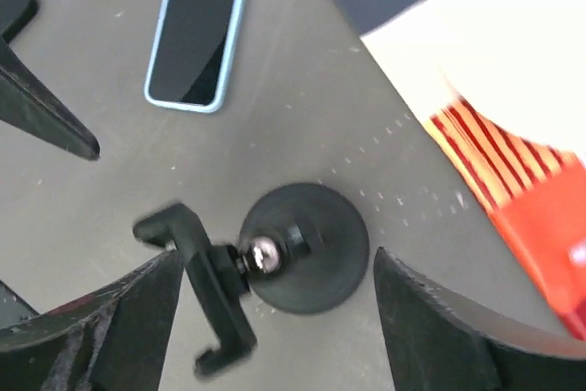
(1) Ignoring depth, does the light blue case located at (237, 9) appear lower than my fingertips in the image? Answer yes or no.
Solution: No.
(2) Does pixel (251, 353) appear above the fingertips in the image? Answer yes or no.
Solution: No.
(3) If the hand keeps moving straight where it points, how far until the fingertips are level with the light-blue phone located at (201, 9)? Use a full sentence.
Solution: Measured along the approach axis, the fingertips are short of the light-blue phone located at (201, 9) by 30.0 centimeters.
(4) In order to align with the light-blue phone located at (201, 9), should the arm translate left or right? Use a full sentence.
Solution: To center on the light-blue phone located at (201, 9), the arm must translate left.
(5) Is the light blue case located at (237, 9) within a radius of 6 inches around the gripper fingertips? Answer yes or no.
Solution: no
